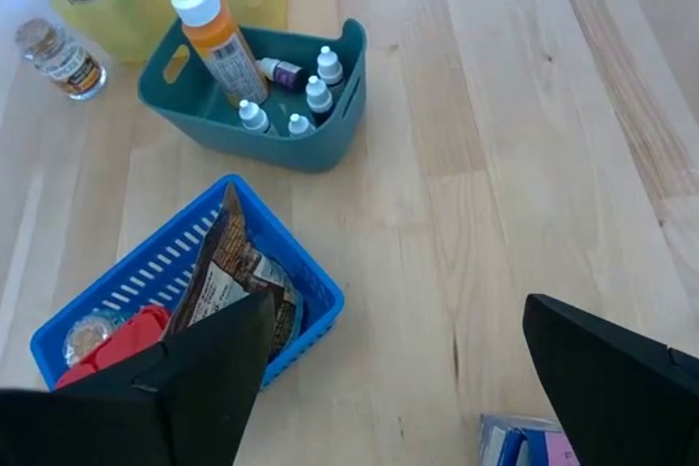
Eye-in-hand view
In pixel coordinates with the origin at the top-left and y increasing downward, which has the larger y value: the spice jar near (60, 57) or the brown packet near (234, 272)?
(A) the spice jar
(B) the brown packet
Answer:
B
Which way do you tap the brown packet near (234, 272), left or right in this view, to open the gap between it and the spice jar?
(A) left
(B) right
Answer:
B
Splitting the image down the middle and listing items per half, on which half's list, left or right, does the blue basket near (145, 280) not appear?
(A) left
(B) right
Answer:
B
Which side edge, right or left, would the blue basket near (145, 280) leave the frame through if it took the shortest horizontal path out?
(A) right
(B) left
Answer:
B
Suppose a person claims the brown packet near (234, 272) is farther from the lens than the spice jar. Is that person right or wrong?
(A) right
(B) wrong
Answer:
B
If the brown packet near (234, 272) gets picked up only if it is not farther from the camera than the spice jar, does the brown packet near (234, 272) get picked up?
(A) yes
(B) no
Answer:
A
